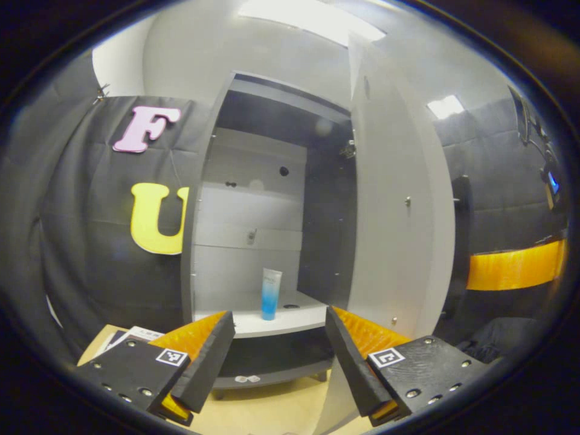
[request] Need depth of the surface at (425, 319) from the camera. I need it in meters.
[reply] 0.240m
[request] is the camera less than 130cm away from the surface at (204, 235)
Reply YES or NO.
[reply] YES
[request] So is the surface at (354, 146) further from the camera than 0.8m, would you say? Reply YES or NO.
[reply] NO
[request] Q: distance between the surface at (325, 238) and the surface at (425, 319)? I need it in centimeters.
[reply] 39.5cm
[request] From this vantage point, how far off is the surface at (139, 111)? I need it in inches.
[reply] 25.3in
